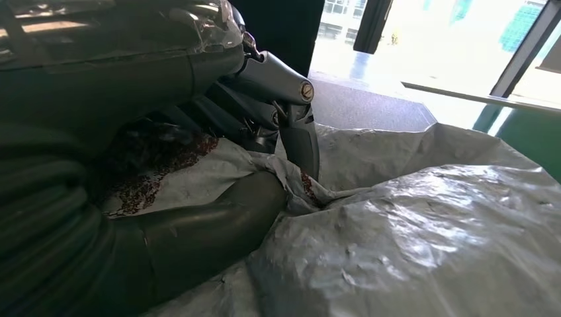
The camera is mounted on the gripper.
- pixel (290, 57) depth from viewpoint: 31.0 cm
